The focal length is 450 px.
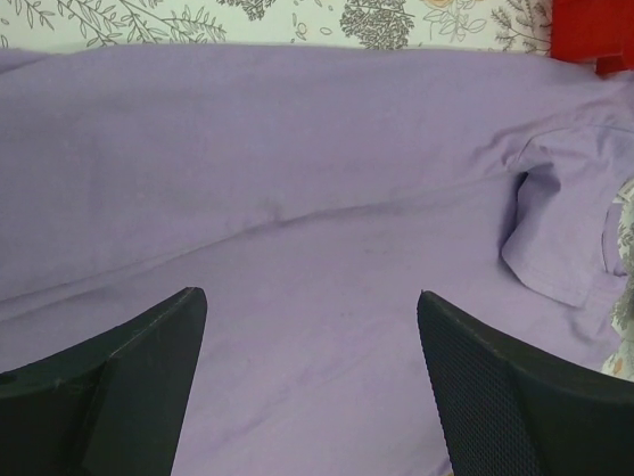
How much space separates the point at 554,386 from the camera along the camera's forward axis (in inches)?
2.75

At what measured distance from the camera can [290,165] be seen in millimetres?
272

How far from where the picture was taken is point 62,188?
212 millimetres

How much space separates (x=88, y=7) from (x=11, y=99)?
5.5 centimetres

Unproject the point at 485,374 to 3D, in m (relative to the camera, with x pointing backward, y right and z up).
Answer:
(-0.090, 0.034, -0.028)

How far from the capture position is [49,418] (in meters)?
0.06

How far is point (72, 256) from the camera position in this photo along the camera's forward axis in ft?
0.72

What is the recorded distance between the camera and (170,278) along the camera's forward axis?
0.24 metres

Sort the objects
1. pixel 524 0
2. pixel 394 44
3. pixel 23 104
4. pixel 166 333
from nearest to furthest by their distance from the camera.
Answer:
pixel 166 333
pixel 23 104
pixel 394 44
pixel 524 0

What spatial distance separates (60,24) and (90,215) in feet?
0.29

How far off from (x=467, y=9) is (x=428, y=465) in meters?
0.37

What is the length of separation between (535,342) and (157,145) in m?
0.40

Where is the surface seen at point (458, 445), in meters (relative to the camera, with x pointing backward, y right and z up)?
(-0.106, 0.034, -0.050)

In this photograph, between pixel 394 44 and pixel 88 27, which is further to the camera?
pixel 394 44

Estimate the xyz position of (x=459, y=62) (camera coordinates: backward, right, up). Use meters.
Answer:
(-0.331, 0.105, 0.130)

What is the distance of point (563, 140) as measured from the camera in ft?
1.34

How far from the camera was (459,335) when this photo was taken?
106mm

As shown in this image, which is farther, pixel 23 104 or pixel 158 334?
pixel 23 104

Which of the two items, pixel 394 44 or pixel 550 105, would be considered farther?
pixel 550 105

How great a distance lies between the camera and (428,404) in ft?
1.22

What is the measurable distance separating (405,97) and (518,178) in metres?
0.14

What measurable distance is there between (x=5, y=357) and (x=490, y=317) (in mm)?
359

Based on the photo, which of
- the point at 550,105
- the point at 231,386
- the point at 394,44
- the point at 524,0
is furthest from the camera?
the point at 550,105
